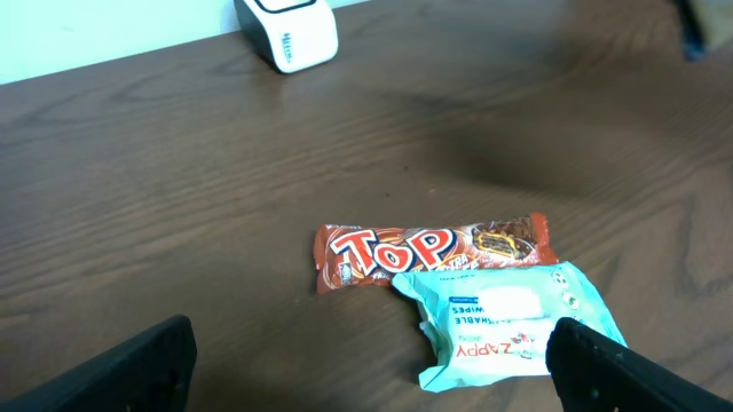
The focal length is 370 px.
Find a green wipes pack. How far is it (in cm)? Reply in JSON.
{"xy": [493, 310], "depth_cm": 21.0}
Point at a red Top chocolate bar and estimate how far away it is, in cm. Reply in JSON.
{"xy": [360, 253], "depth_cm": 25.7}
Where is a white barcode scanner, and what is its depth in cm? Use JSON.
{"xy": [289, 26], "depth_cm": 41.2}
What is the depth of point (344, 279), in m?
0.255
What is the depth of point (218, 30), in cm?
51.3
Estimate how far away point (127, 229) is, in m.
0.285
